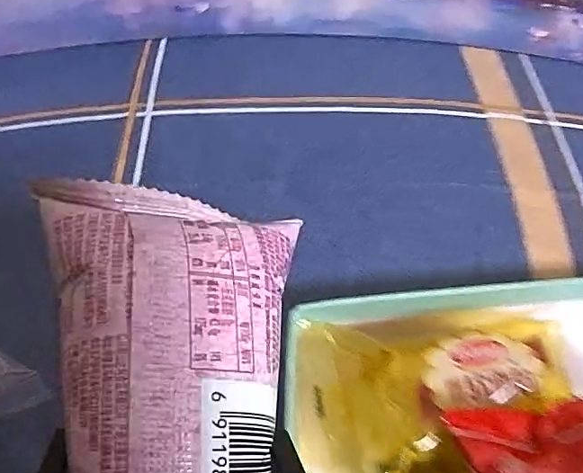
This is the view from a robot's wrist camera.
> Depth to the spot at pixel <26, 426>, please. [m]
0.196
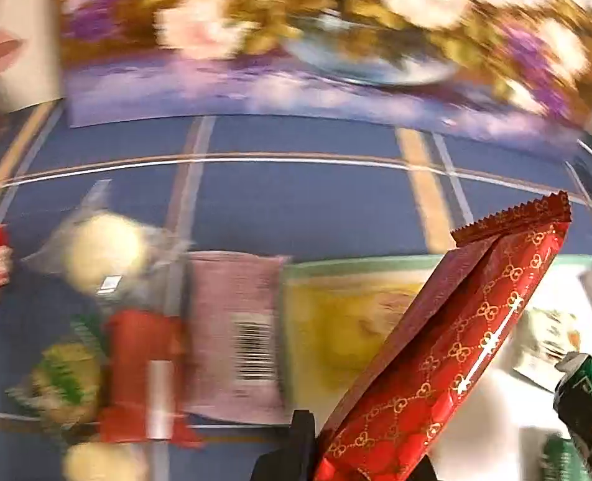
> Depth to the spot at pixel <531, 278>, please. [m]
0.085
